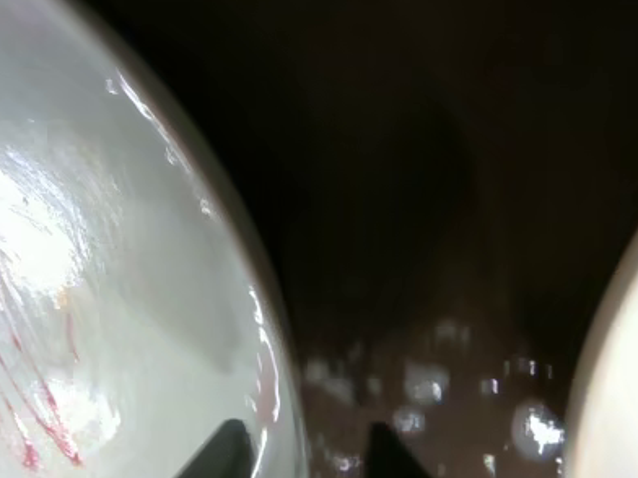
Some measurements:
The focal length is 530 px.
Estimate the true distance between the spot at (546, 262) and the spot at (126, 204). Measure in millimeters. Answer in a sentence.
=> I'd say 73 mm.
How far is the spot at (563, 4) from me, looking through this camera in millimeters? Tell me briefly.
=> 71 mm or so.
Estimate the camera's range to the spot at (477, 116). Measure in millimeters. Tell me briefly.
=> Somewhere near 80 mm.
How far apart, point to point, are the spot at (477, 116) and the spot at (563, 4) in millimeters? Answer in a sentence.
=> I get 18 mm.
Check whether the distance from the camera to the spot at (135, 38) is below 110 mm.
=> yes
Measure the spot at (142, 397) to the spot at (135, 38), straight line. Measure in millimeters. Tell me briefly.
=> Somewhere around 74 mm.
